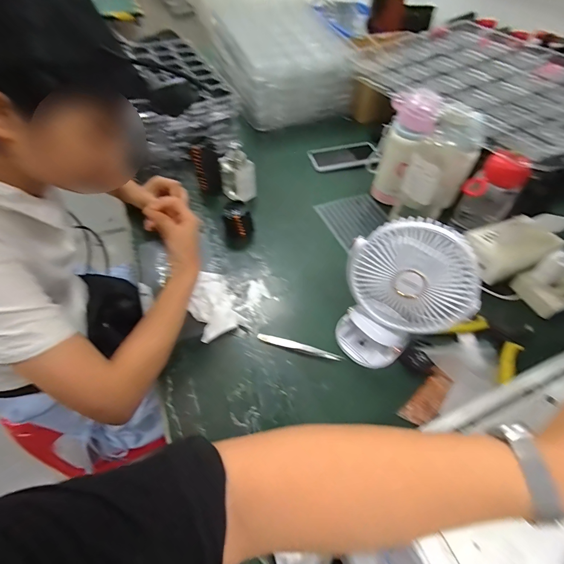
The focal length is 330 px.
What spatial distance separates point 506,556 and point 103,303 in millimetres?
716

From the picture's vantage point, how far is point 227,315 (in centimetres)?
50.2

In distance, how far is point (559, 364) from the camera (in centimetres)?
32.9

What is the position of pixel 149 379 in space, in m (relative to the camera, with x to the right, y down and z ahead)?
(-0.181, 0.133, 0.450)

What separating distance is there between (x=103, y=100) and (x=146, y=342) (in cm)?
30.4

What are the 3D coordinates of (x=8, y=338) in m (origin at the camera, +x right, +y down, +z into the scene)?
(-0.305, 0.063, 0.367)

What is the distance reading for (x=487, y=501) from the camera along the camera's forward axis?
0.657ft

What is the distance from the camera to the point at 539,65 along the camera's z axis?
22.77 inches

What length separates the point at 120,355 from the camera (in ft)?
1.420

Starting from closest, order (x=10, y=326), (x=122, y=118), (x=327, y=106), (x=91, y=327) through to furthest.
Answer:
(x=10, y=326) < (x=122, y=118) < (x=91, y=327) < (x=327, y=106)

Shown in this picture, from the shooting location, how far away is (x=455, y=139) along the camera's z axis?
52.7cm

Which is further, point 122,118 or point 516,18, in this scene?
point 516,18

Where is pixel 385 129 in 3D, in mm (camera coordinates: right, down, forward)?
(206, -303, 652)

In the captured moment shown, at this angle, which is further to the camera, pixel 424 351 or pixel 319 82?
pixel 319 82

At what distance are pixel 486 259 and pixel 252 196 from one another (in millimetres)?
472

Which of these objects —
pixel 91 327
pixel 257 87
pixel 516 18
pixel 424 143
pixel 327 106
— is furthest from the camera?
pixel 516 18

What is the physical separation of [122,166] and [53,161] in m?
0.111

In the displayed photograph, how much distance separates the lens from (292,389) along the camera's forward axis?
0.458 metres

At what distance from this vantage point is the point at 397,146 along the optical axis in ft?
2.041

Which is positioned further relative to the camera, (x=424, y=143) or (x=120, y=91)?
(x=424, y=143)

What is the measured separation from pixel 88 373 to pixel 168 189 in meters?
0.353

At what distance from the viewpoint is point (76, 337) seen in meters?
0.402

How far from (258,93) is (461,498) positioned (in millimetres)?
898
